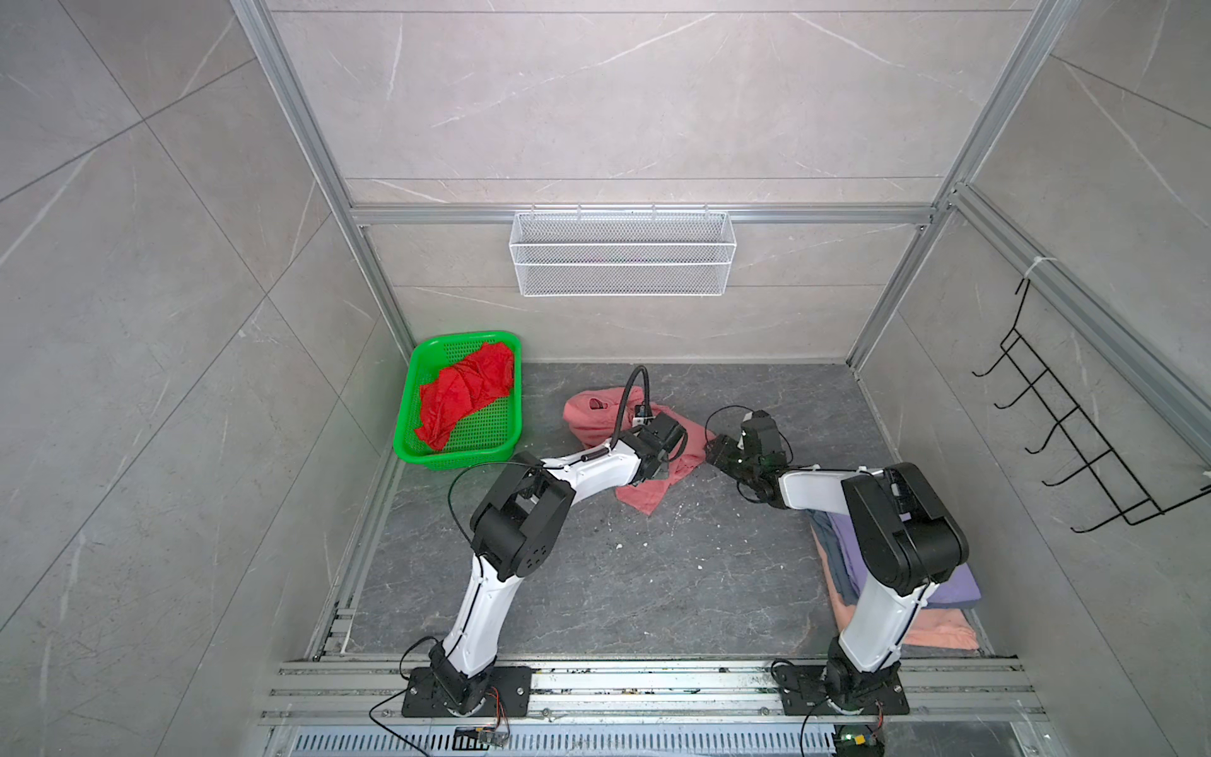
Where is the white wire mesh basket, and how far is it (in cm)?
(567, 258), 89.8 cm
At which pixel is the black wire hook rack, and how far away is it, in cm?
(1069, 419), 69.6 cm
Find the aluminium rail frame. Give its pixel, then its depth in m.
(638, 698), 0.753 m
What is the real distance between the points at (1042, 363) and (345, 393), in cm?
125.7
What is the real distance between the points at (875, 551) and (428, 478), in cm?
86.6
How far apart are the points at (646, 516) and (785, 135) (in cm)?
77.0
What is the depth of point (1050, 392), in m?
0.727
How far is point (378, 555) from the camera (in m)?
0.901
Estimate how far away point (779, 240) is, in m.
0.999
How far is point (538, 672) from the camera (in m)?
0.781
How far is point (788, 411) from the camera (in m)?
1.133
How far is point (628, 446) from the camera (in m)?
0.718
